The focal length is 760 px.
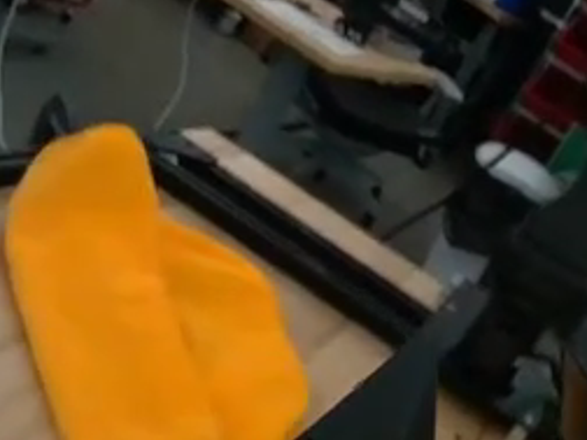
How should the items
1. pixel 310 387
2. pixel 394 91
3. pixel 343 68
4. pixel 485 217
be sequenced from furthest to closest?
pixel 394 91
pixel 485 217
pixel 343 68
pixel 310 387

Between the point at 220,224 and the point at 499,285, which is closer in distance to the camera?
the point at 499,285

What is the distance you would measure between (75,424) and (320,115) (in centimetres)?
269.6

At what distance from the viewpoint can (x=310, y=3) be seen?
242.2cm

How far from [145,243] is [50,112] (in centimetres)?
19.4

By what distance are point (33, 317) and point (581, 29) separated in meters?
4.051

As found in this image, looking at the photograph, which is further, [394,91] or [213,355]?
[394,91]

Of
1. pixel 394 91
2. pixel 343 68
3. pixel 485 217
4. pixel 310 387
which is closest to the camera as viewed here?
pixel 310 387

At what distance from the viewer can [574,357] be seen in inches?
3.71

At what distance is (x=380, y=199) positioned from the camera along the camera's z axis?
3.523 metres

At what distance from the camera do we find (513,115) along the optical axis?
4.180m

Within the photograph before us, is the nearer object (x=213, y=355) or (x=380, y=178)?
(x=213, y=355)

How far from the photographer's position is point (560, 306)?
564 millimetres

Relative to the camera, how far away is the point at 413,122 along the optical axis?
3.108 meters

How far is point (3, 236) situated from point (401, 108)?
2705 millimetres

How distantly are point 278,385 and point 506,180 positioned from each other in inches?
86.38

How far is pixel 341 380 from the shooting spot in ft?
1.859

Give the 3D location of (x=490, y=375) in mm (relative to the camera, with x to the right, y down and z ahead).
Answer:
(162, 129, 601)

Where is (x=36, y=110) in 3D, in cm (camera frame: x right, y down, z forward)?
(-85.1, -36.8, 280.1)

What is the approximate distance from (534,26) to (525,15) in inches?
3.23

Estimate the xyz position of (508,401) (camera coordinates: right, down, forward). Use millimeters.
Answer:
(177, 150, 595)

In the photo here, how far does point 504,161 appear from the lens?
266.2 cm

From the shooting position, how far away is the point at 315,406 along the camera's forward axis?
522mm
